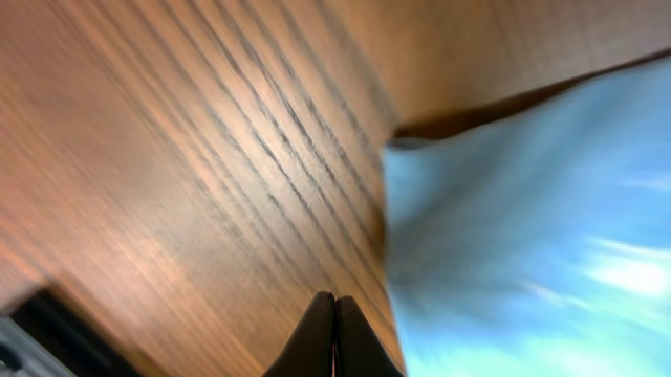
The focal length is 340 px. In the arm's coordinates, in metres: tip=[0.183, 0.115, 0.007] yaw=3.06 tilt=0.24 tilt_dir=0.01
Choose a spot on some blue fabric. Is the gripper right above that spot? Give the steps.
Blue fabric: at (527, 267)
Going straight down, the gripper lands at: (347, 267)
Error right in the image ~ 0.051 m
Error up in the image ~ 0.011 m
Image right, in the arm's axes = (cos(yaw), sin(yaw)) = (cos(3.06), sin(3.06)) = (-0.997, 0.082)
Image up, in the arm's axes = (-sin(yaw), cos(yaw)) = (-0.082, -0.997)
Move = error right * image right + error up * image up = 0.051 * (-0.997, 0.082) + 0.011 * (-0.082, -0.997) = (-0.052, -0.007) m
Goal = tip + move = (0.183, 0.115) + (-0.052, -0.007) = (0.131, 0.108) m
Length of the move = sqrt((-0.052)**2 + (-0.007)**2) = 0.052 m
Lined up (within 0.02 m)? 0.052 >= 0.02, so no
